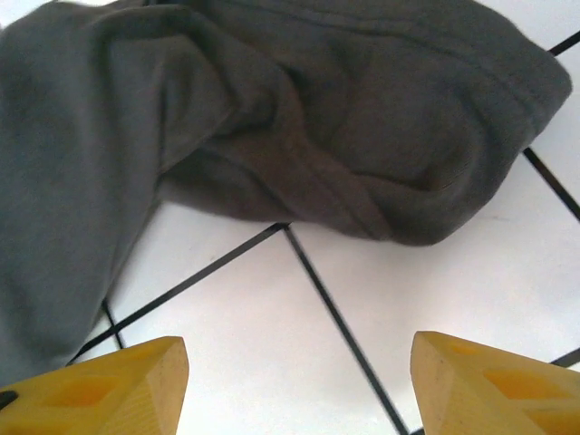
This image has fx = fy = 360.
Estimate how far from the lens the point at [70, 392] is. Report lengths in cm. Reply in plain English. Measured from the camera, the point at [70, 392] is 6.9 cm away.
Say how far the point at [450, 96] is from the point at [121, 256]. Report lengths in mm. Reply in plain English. Taking depth into account, the point at [450, 96] and the point at [121, 256] are 155 mm apart.
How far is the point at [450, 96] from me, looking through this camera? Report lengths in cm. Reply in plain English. The range from the camera to the point at [450, 96] is 13.8 cm.
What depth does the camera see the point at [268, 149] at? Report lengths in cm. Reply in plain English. The distance from the camera to the point at [268, 149] is 14.8 cm.
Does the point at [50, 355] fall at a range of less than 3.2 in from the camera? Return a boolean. False
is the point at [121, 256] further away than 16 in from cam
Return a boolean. False
